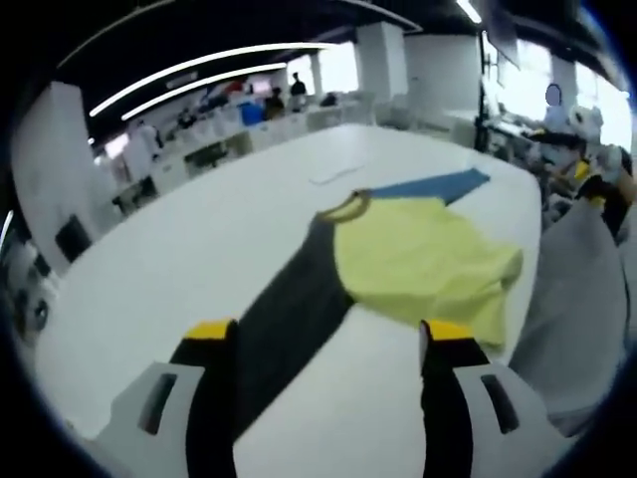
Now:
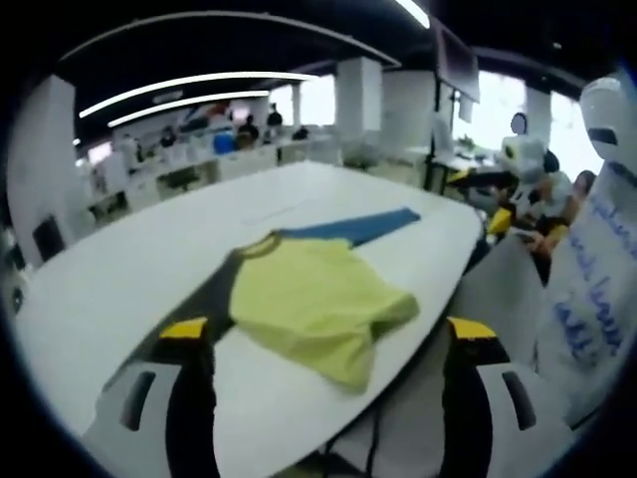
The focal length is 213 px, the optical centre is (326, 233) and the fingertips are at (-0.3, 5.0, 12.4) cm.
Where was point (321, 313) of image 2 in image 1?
[447, 274]
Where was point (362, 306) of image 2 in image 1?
[482, 263]
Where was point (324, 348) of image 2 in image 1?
[468, 310]
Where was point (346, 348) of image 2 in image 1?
[488, 307]
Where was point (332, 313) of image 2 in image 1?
[459, 273]
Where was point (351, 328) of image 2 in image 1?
[487, 286]
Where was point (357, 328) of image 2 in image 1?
[492, 285]
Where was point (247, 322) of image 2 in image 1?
[367, 291]
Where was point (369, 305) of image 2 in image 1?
[488, 262]
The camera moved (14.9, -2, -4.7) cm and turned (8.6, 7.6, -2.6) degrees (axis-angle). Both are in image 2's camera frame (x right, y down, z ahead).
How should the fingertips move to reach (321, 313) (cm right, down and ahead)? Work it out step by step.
Match in image 1: (447, 274)
Lens distortion: too large to triangulate
Depth by eye ≈ 33.3 cm
Right of the camera ≈ -0.8 cm
Down from the camera ≈ 13.1 cm
From the fingertips = (right, down, depth) − fingertips = (-0.8, 13.1, 33.3) − (-0.3, 5.0, 12.4) = (-0.5, 8.1, 20.9) cm
Between the fingers? no
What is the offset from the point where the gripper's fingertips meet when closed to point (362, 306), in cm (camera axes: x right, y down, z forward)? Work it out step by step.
Match in image 1: (482, 263)
Lens distortion: too large to triangulate
Depth by eye ≈ 33.1 cm
Right of the camera ≈ 5.9 cm
Down from the camera ≈ 11.9 cm
From the fingertips = (right, down, depth) − fingertips = (5.9, 11.9, 33.1) − (-0.3, 5.0, 12.4) = (6.2, 6.9, 20.7) cm
Between the fingers? no
